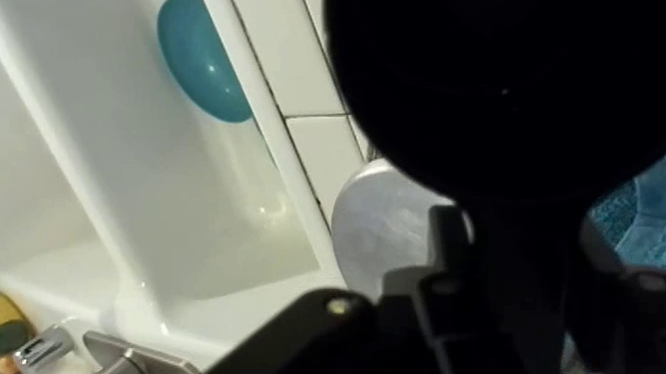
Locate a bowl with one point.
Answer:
(201, 59)

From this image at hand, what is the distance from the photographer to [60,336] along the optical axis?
109.1 cm

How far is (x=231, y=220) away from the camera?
0.916m

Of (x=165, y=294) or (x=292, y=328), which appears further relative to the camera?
(x=165, y=294)

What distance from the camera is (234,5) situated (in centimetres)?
44.0

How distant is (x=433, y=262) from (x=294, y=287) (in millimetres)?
652

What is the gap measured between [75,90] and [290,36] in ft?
1.492

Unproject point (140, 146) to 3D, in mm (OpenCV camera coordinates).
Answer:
(-218, -47, 848)

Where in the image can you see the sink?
(51, 130)

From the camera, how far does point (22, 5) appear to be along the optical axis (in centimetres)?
75.2

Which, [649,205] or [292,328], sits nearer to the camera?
[292,328]

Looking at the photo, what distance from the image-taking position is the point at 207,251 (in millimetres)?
897

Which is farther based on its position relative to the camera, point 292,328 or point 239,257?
point 239,257

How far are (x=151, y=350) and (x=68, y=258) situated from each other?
0.307 meters

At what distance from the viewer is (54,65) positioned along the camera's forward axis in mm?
786

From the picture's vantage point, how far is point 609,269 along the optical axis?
13.3 centimetres

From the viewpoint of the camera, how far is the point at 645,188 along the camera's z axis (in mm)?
298

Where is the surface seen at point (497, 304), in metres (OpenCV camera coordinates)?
(0.033, 0.023, 0.145)

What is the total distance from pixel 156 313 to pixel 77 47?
30.9 centimetres
